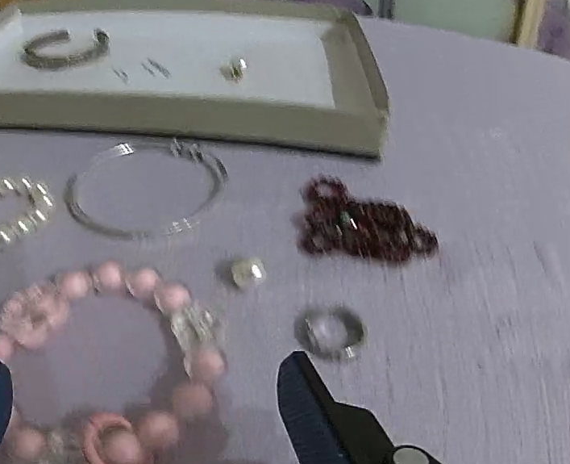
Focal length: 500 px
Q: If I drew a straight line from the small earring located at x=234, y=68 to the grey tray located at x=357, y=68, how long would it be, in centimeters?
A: around 8.5 cm
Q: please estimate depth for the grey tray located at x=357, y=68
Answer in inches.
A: around 12.9 in
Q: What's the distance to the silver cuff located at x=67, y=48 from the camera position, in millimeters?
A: around 341 mm
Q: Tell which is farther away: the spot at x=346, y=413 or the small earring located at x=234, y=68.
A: the small earring located at x=234, y=68
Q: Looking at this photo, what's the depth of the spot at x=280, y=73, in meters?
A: around 0.327 m
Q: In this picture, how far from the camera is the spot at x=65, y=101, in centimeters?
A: around 23.4 cm
